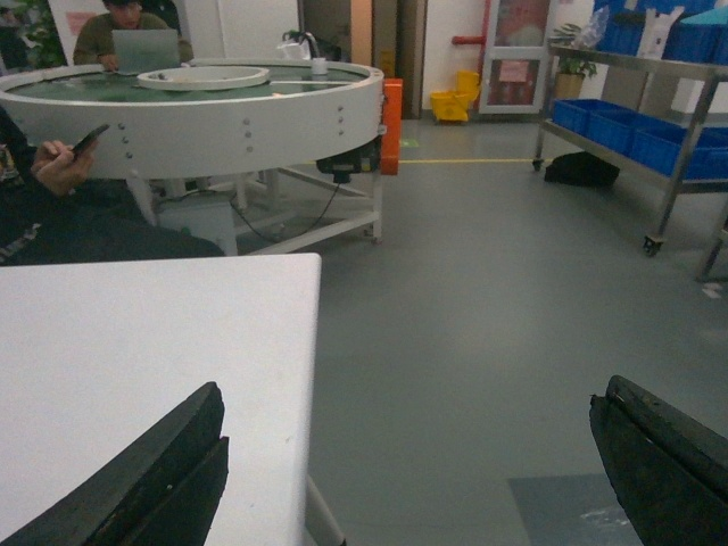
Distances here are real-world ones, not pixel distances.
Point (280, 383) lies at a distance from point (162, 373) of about 4.9 inches.
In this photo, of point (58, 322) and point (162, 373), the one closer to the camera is point (162, 373).
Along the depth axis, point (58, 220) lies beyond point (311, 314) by 22.2 inches.
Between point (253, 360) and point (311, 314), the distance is 3.6 inches.
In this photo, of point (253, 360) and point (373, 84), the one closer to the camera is point (253, 360).
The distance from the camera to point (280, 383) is 17.8 inches.
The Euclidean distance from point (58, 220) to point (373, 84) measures 46.6 inches.
